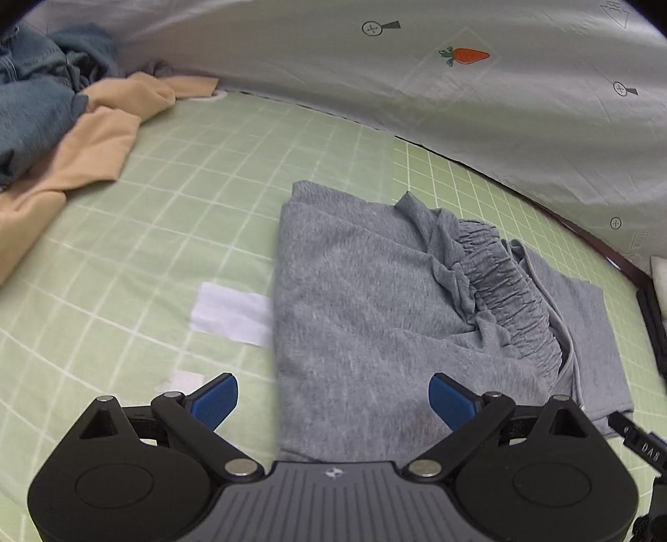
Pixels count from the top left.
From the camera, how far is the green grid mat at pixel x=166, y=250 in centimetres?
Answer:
22.5 cm.
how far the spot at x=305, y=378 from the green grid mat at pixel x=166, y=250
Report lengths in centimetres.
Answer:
15.8 cm.
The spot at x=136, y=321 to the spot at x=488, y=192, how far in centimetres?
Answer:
51.6 cm.
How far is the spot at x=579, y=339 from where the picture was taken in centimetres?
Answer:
31.3 cm.
